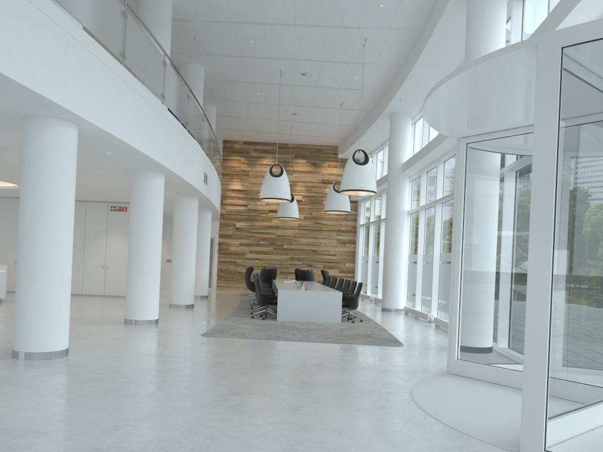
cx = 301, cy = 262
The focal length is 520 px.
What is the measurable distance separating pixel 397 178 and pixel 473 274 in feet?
32.0

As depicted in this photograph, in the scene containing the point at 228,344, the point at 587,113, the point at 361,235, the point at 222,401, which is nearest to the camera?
the point at 587,113

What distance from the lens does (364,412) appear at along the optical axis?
16.2 ft

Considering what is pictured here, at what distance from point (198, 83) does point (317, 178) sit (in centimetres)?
977

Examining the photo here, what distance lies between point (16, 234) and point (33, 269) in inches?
468

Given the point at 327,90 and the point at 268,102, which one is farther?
the point at 268,102

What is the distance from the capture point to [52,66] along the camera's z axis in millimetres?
5909

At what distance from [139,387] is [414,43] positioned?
1043 centimetres

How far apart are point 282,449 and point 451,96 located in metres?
3.75

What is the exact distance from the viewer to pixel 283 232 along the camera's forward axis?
23.4m

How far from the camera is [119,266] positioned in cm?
1697

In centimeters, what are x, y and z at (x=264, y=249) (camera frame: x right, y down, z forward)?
(-167, -55, 2331)

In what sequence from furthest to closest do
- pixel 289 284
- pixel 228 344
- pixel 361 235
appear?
pixel 361 235 → pixel 289 284 → pixel 228 344

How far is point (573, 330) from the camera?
373cm

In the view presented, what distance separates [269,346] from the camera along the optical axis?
8.52 m

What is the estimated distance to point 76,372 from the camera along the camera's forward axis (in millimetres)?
6050

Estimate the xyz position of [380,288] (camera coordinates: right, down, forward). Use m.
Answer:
(3.02, 1.02, 20.08)

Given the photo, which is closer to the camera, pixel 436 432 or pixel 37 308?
pixel 436 432

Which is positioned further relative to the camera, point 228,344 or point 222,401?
point 228,344

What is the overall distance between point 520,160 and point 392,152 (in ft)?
33.2

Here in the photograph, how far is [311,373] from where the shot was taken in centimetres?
656

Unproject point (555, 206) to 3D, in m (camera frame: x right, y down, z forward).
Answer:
(1.87, -0.41, 3.85)

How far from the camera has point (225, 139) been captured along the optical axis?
912 inches
